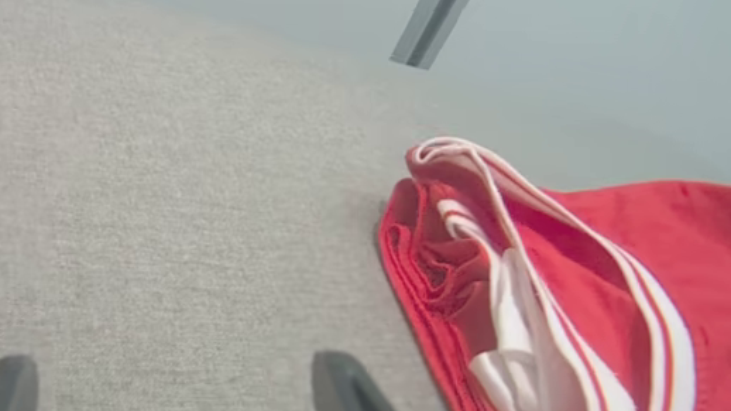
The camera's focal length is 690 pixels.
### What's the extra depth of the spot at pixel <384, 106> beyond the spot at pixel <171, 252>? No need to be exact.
202 millimeters

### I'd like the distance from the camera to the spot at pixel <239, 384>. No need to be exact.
206 millimeters

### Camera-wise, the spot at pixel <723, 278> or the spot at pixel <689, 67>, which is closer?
the spot at pixel <723, 278>

